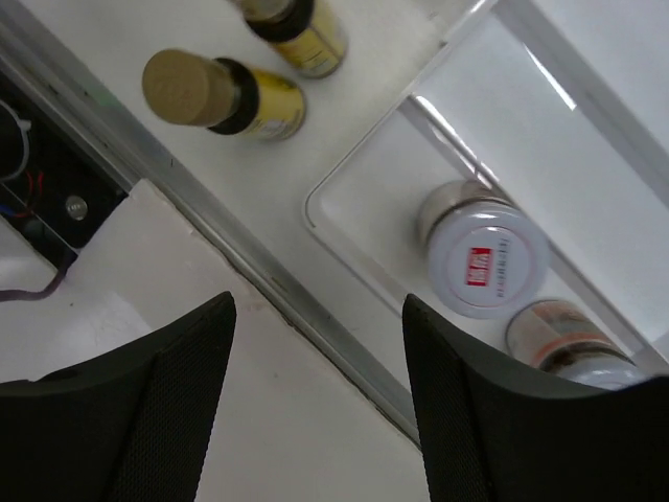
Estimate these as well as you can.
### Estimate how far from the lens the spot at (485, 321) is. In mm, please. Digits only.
319

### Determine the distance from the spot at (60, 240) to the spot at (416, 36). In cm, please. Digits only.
33.2

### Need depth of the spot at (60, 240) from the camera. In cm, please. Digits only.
35.1

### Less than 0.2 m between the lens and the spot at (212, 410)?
Yes.

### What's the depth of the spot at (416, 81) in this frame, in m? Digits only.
0.247

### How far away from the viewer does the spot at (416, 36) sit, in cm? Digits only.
27.4

